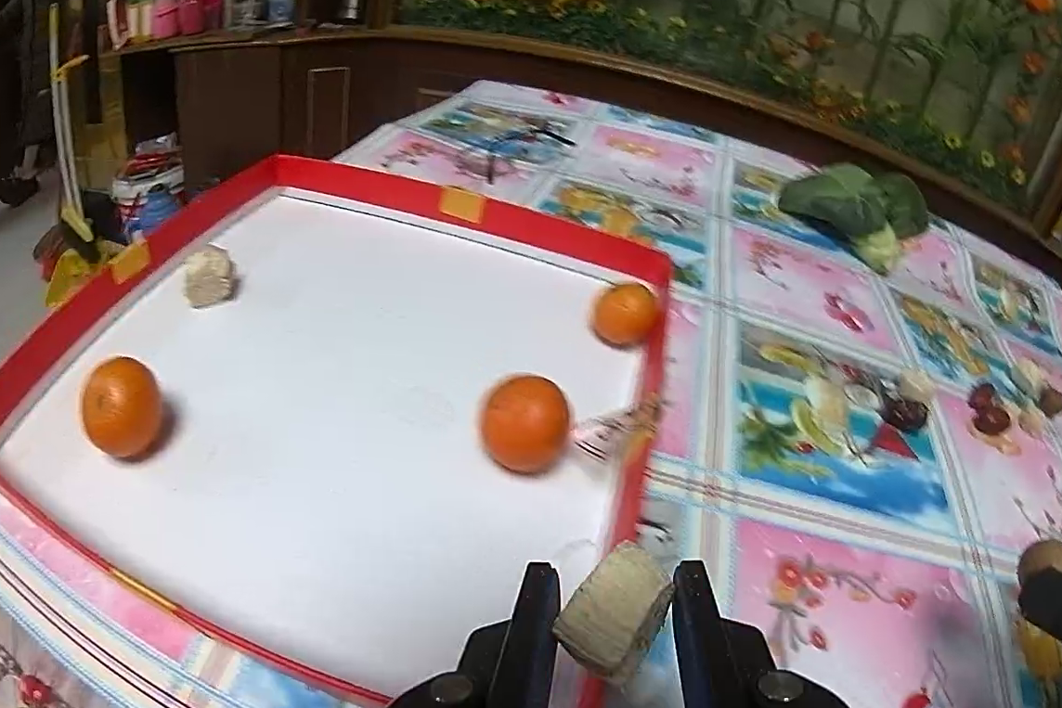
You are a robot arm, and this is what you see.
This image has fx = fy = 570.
The red tray at (654, 397) won't move. To reach it, does the pale chunk at (615, 622) go up or down in the image?
up
From where the camera sits, is the pale chunk at (615, 622) closer or farther than the red tray at (654, 397)?
closer
Compared with 36 millimetres, is the pale chunk at (615, 622) narrower? Reply YES or NO.
YES
